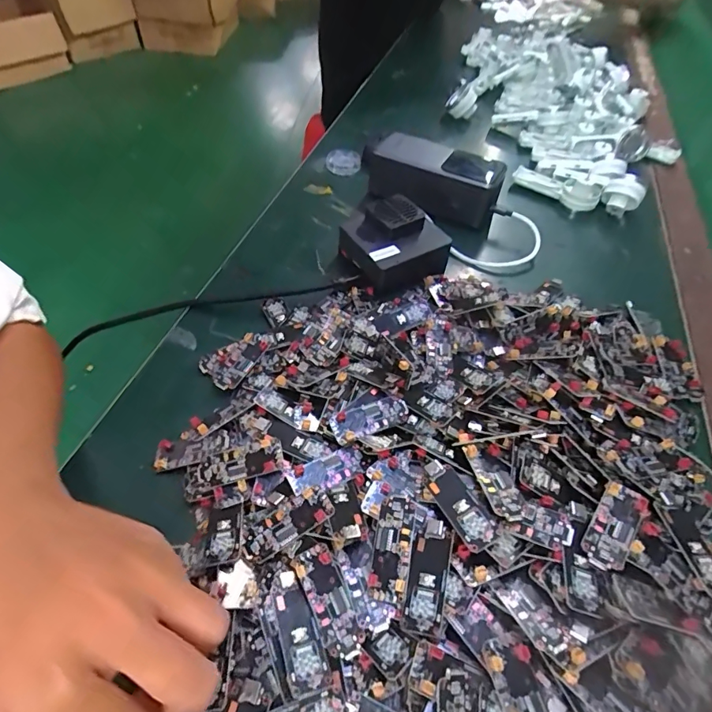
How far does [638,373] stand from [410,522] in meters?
0.205

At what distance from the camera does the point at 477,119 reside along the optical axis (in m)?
0.643

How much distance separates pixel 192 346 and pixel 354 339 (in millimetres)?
126

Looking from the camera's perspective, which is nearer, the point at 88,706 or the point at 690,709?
the point at 88,706

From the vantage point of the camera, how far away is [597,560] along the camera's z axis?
0.217m

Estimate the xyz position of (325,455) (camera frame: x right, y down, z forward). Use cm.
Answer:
(-1.8, 5.9, 27.2)

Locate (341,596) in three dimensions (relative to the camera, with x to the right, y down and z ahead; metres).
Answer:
(-0.007, 0.118, 0.224)

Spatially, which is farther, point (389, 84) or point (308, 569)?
point (389, 84)

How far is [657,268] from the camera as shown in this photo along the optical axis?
1.350 ft

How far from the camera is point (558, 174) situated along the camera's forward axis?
1.662 ft

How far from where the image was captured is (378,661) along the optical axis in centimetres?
20.9

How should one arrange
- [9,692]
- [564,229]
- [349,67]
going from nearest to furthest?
[9,692]
[564,229]
[349,67]

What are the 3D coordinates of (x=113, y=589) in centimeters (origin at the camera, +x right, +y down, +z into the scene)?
(-9.4, 9.1, 17.8)

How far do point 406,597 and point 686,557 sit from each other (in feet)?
0.462

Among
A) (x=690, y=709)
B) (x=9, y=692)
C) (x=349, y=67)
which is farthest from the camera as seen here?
(x=349, y=67)

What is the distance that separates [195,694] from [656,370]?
34.1cm

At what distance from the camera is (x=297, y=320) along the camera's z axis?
36.3 centimetres

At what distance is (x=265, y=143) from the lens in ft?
6.397

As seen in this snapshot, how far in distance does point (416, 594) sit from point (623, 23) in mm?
1377

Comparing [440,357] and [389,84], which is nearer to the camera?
[440,357]

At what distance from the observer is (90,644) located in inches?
6.56

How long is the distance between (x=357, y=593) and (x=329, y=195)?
39.5cm

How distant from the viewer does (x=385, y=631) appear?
217 millimetres
